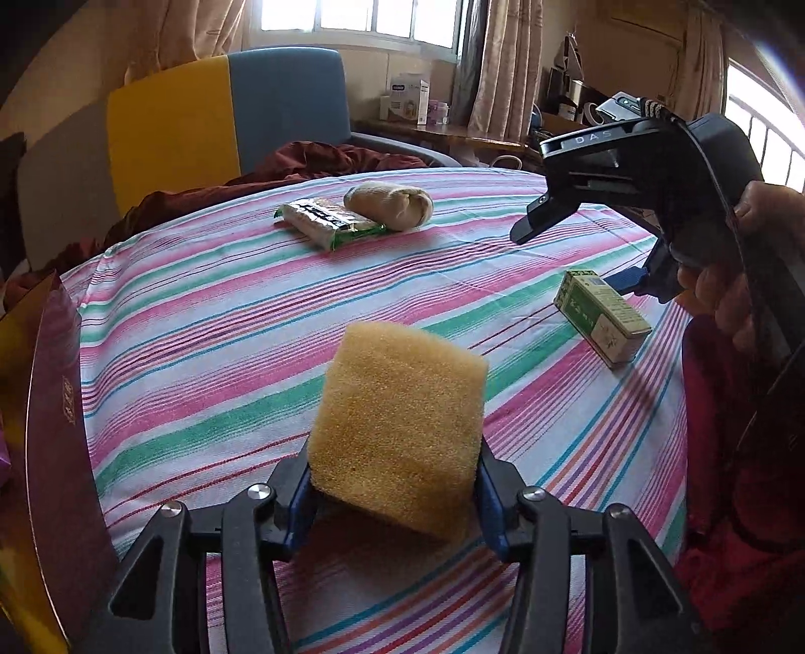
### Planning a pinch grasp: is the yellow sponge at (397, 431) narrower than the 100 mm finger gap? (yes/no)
Yes

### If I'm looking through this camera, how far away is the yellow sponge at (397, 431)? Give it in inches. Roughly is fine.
From the lens, the yellow sponge at (397, 431) is about 4 in away.

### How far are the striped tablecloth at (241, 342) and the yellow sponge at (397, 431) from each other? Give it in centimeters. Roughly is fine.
The estimated distance from the yellow sponge at (397, 431) to the striped tablecloth at (241, 342) is 11 cm.

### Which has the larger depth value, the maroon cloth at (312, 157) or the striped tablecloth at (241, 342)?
Between the maroon cloth at (312, 157) and the striped tablecloth at (241, 342), the object deeper in the scene is the maroon cloth.

